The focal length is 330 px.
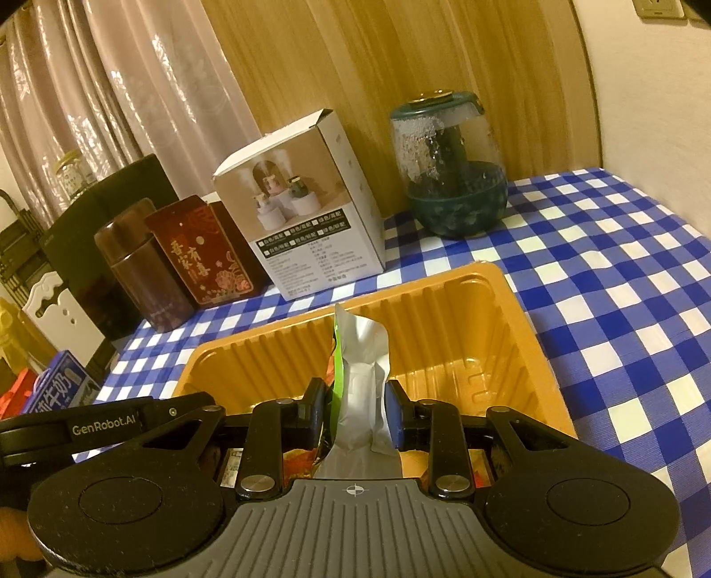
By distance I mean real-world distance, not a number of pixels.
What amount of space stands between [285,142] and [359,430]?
0.912 ft

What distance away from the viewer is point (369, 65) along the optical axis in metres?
0.349

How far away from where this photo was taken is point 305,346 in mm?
262

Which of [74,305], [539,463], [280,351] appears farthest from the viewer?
[74,305]

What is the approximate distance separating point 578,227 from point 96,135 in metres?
1.826

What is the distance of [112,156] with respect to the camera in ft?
3.674

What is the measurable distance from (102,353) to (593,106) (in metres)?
1.753

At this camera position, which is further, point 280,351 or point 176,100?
point 176,100

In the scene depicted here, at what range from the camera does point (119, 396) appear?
38.1cm

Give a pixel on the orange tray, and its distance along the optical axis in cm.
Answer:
(525,338), 16.2 cm

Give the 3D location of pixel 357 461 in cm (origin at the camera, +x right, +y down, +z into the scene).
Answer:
(0.1, 5.1, 10.3)

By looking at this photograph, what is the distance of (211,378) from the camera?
279mm

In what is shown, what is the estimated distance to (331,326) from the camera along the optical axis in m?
0.250

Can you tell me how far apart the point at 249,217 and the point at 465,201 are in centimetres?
23.9

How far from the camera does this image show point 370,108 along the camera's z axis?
388mm

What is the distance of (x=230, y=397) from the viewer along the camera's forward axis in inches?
11.30

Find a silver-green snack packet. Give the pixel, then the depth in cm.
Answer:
(362, 377), 13.4 cm

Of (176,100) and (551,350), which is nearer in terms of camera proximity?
(551,350)

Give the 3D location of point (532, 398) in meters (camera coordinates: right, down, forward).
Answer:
(0.086, 0.044, 0.141)
